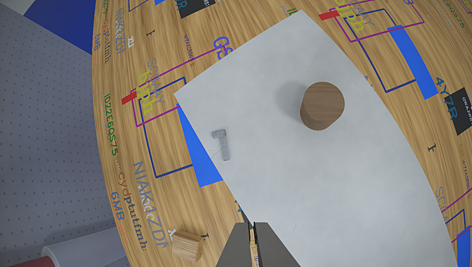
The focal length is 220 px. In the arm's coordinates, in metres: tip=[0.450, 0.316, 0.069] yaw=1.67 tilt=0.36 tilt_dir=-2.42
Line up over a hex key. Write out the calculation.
Hex key: at (222, 143)
Spot straight below the gripper: (266, 197)
Gap right in the image ≈ -0.047 m
Gap up in the image ≈ 0.060 m
Image right, in the arm's axes = (cos(yaw), sin(yaw)) = (cos(1.67), sin(1.67)) = (-0.099, 0.995)
Image up, in the arm's axes = (-sin(yaw), cos(yaw)) = (-0.995, -0.099)
Move = gap right * image right + gap up * image up = -0.047 * (-0.099, 0.995) + 0.060 * (-0.995, -0.099) = (-0.055, -0.053) m
New position = tip + move = (0.450, 0.316) + (-0.055, -0.053) = (0.395, 0.263) m
Length of the move = sqrt((-0.055)^2 + (-0.053)^2) = 0.076 m
Lined up already (within 0.02 m)? 0.076 >= 0.02, so no
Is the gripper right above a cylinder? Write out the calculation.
Cylinder: at (321, 105)
Spot straight below the gripper: (266, 197)
Gap right in the image ≈ 0.056 m
Gap up in the image ≈ 0.088 m
Image right, in the arm's axes = (cos(yaw), sin(yaw)) = (cos(1.67), sin(1.67)) = (-0.099, 0.995)
Image up, in the arm's axes = (-sin(yaw), cos(yaw)) = (-0.995, -0.099)
Move = gap right * image right + gap up * image up = 0.056 * (-0.099, 0.995) + 0.088 * (-0.995, -0.099) = (-0.093, 0.047) m
New position = tip + move = (0.450, 0.316) + (-0.093, 0.047) = (0.357, 0.363) m
Length of the move = sqrt((-0.093)^2 + 0.047^2) = 0.104 m
Lined up (within 0.02 m)? 0.104 >= 0.02, so no
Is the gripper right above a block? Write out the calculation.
Block: at (187, 246)
Spot straight below the gripper: (266, 197)
Gap right in the image ≈ -0.086 m
Gap up in the image ≈ -0.060 m
Image right, in the arm's axes = (cos(yaw), sin(yaw)) = (cos(1.67), sin(1.67)) = (-0.099, 0.995)
Image up, in the arm's axes = (-sin(yaw), cos(yaw)) = (-0.995, -0.099)
Move = gap right * image right + gap up * image up = -0.086 * (-0.099, 0.995) + (-0.060) * (-0.995, -0.099) = (0.068, -0.080) m
New position = tip + move = (0.450, 0.316) + (0.068, -0.080) = (0.518, 0.236) m
Length of the move = sqrt(0.068^2 + (-0.080)^2) = 0.105 m
Lined up (within 0.02 m)? 0.105 >= 0.02, so no
